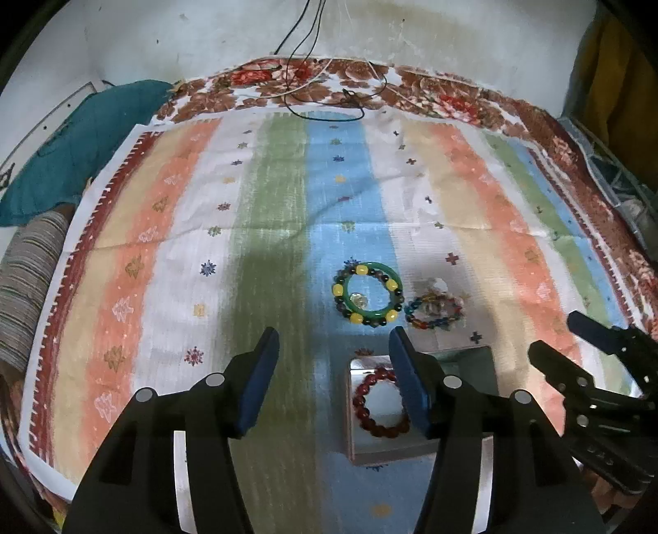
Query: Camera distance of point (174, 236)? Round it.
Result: About 32 cm.
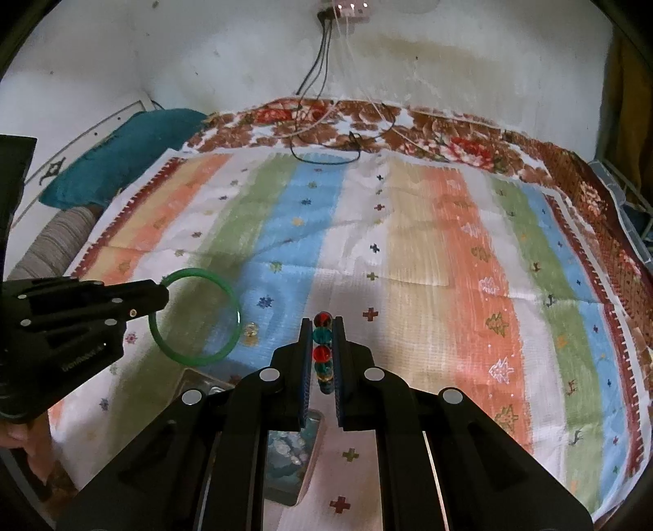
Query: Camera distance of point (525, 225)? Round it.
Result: About 43 cm.
